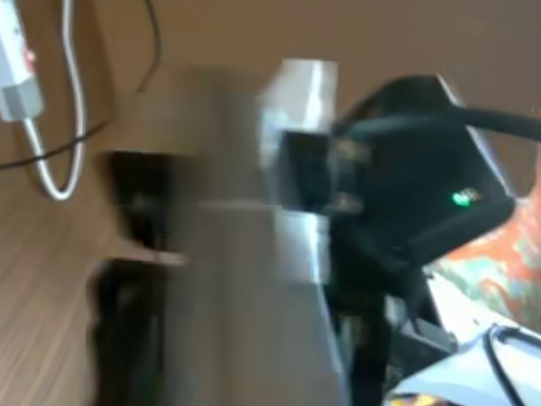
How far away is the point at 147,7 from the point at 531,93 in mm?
579

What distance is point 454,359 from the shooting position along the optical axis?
30.9 cm

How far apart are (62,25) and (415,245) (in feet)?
1.828

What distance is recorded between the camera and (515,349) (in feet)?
1.129

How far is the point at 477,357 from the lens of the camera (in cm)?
32.1

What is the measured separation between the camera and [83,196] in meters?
0.645

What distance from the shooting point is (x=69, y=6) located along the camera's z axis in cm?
67.0

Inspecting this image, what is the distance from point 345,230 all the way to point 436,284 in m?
0.116

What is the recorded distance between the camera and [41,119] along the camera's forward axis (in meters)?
0.550

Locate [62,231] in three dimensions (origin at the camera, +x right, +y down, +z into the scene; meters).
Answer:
(-0.214, 0.029, 0.561)

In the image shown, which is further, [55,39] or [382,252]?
[55,39]

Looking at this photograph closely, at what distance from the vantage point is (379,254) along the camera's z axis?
0.796ft

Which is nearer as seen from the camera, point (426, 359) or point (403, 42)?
point (426, 359)

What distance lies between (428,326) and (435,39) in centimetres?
65.7

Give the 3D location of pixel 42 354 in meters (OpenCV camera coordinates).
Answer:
(-0.202, 0.134, 0.476)

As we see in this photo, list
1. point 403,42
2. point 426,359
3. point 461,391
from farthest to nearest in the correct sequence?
point 403,42 > point 461,391 > point 426,359

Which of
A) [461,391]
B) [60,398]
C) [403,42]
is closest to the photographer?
[461,391]

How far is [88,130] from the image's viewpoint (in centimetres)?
69.2

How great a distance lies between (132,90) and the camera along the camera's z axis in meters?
0.850

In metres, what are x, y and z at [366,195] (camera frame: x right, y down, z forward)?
(0.037, -0.003, 0.233)

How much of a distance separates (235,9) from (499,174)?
659mm

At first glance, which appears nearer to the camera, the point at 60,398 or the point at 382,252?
the point at 382,252

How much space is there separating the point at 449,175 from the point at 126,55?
2.292 ft
